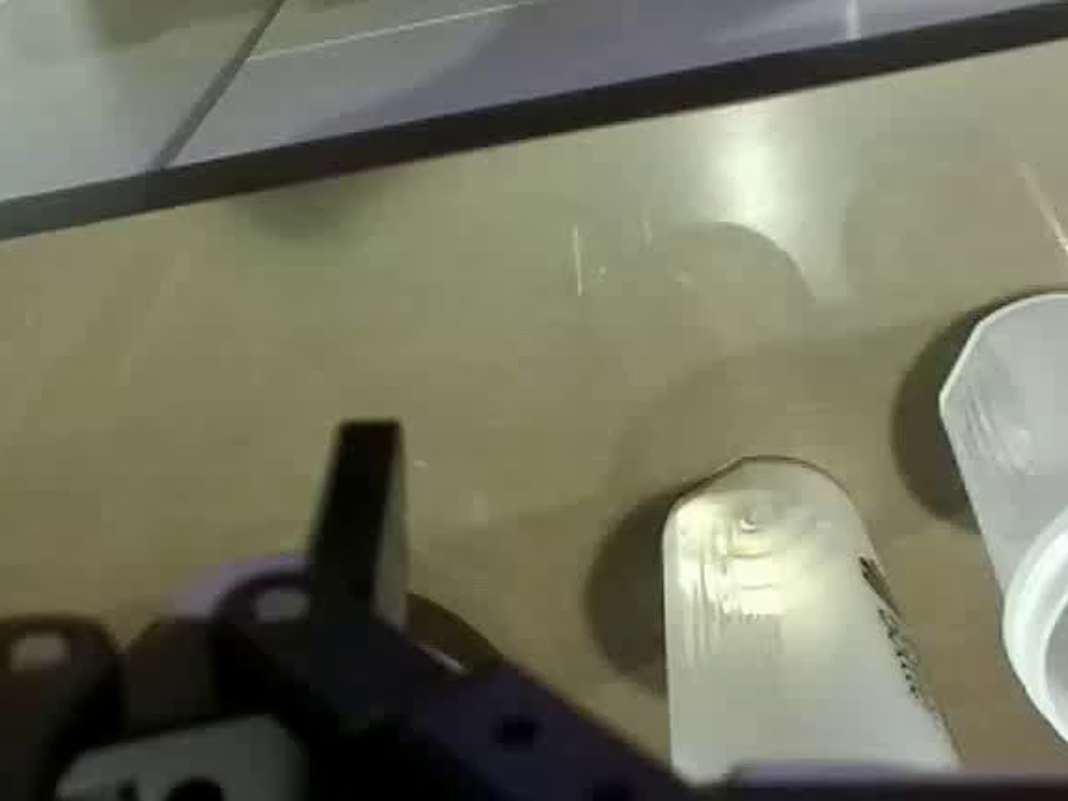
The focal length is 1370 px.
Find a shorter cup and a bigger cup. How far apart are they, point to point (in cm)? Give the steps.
Shorter cup: at (1067, 451), depth ≈ 36.5 cm
Bigger cup: at (791, 602), depth ≈ 40.3 cm
Gap in the image plane ≈ 8.1 cm
Depth gap = 40.3 - 36.5 = 3.8 cm
Straight-line distance = √(gap in the image plane² + depth gap²) = √(8.1² + 3.8²) = 8.9 cm
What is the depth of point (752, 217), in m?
0.432
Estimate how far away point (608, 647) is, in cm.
51.3
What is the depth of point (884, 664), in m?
0.378
